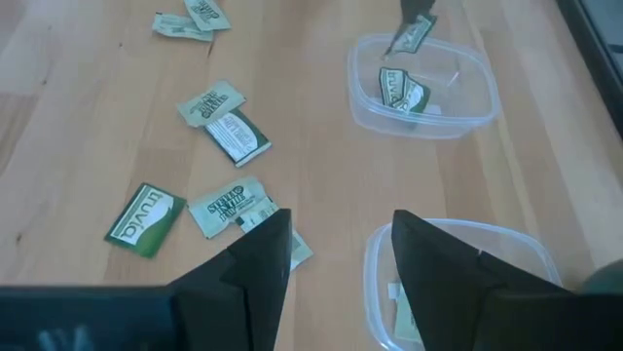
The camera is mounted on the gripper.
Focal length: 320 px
Q: If the gripper slid straight sideways into the green-and-white packet @ (221, 98), which side of the green-and-white packet @ (221, 98), as the camera sees it, would take the hit, right or left?
A: right
Q: Is the statement 'the small green-white packet @ (143, 223) is to the left of the gripper, as the camera sees it' true or false?
A: true
